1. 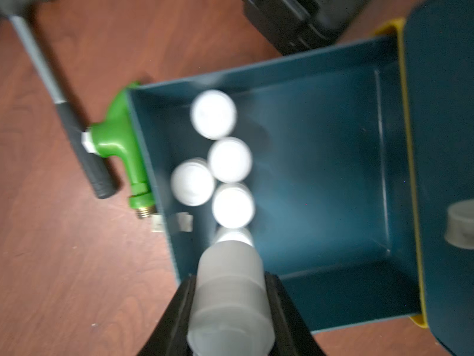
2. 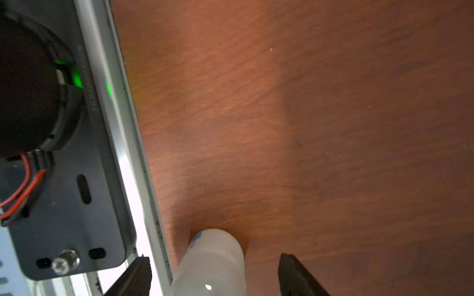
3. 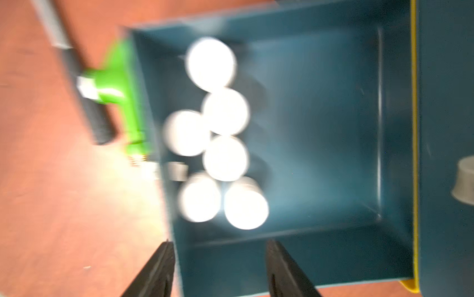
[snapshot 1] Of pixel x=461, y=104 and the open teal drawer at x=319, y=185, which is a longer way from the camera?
the open teal drawer at x=319, y=185

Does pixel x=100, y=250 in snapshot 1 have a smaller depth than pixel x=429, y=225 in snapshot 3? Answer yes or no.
no

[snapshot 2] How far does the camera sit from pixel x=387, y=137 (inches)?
4.3 inches

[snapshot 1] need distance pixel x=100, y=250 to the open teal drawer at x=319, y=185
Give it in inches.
8.8 inches

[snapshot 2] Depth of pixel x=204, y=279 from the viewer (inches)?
3.3 inches

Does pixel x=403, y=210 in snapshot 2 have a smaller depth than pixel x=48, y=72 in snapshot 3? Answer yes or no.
yes

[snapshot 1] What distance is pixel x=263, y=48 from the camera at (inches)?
6.9 inches

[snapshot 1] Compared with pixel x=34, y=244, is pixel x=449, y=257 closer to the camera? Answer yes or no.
yes

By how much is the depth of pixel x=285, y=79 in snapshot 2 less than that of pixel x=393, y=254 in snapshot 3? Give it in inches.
2.5 inches

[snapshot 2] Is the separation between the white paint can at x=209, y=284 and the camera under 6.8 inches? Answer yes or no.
yes

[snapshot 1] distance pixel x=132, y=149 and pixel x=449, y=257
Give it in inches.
8.6 inches

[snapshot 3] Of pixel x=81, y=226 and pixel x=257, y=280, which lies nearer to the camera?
pixel x=257, y=280

